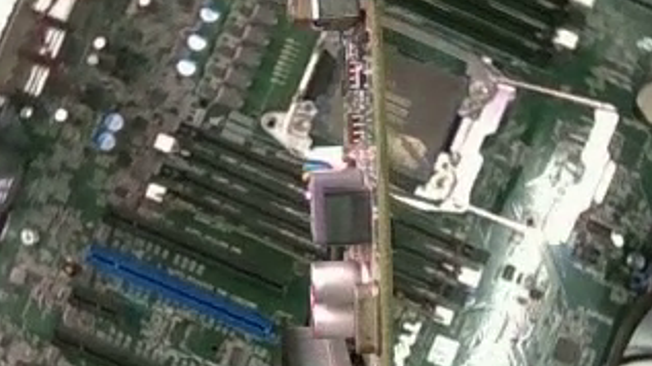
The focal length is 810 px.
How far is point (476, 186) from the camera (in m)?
0.369
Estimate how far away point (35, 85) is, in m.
0.357
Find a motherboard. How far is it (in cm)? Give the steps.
Position in the image: (537, 101)
Endpoints: (14, 117), (633, 297)
Span in pixels = √((633 - 14)² + (297 - 117)²) = 645 px
True span ≈ 29.4 cm
Depth = focal length × true span / span in pixels = 810 × 29.4 / 645 = 36.9 cm
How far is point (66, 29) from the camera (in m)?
0.356
